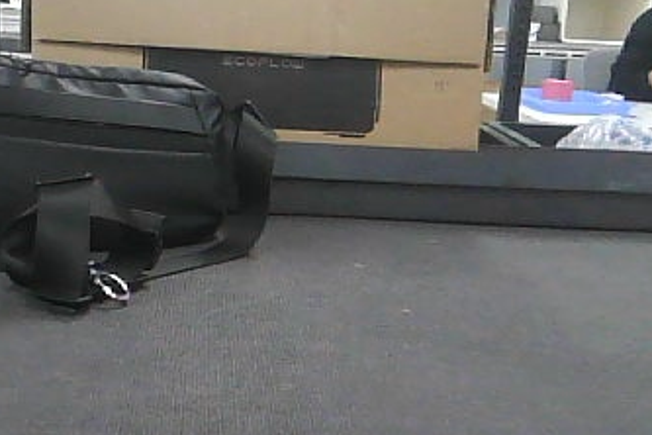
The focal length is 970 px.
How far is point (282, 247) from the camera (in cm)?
85.9
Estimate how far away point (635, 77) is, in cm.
242.4
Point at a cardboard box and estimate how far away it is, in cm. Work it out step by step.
Pixel: (353, 30)
Edges: (31, 15), (489, 43)
Size in the image = sqrt((489 - 31)**2 + (43 - 15)**2) = 459 px
True size ~ 44.6 cm
Distance = focal length * true size / size in the image = 970 * 44.6 / 459 = 94.3 cm
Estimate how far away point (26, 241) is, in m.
0.709
